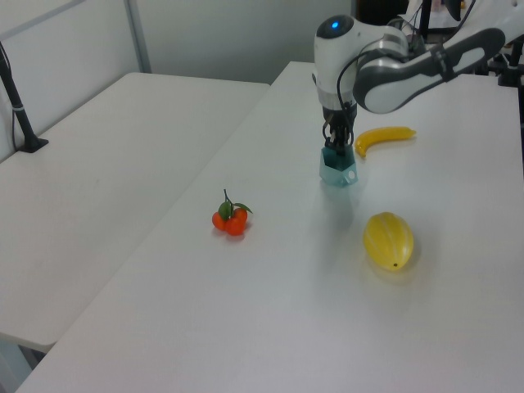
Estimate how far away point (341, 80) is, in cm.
97.4
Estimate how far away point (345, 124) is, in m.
1.078
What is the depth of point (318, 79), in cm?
101.0
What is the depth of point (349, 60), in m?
0.939
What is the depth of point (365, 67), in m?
0.897
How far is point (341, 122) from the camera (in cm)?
107.1
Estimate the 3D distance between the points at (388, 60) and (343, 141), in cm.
28.4
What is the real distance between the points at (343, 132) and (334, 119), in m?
0.057
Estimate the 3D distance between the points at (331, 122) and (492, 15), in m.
0.381
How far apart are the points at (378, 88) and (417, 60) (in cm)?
7.7
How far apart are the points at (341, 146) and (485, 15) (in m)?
0.435
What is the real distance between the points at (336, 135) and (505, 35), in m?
0.393
